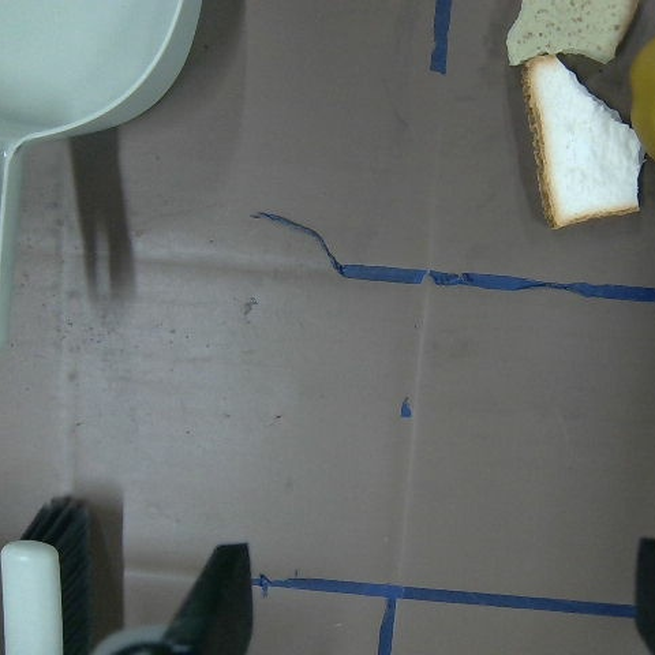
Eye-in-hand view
Is the tan bread chunk at [590, 27] on the left or right of the gripper as seen in the photo?
Answer:
Right
What's the left-right, up-down, front-back correction to get the jaws on the pale green dustpan (millimeters)?
Answer:
Left: 245 millimeters, then up: 200 millimeters, then forward: 284 millimeters
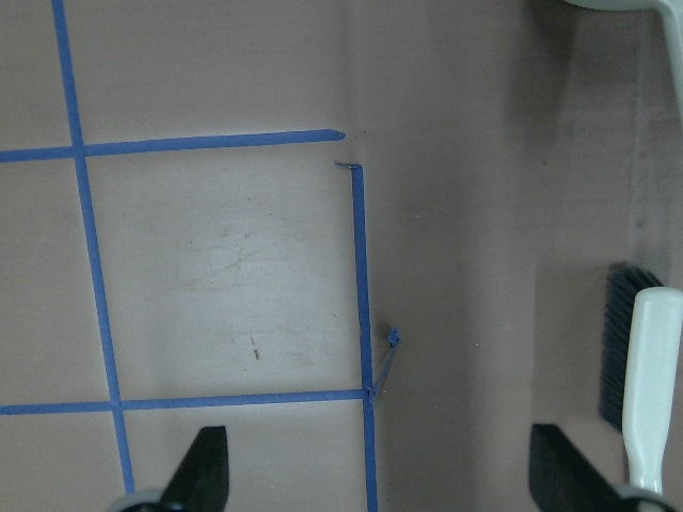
Is the brush handle at [657, 308] on the left or right of the gripper as seen in the photo?
Answer:
Right
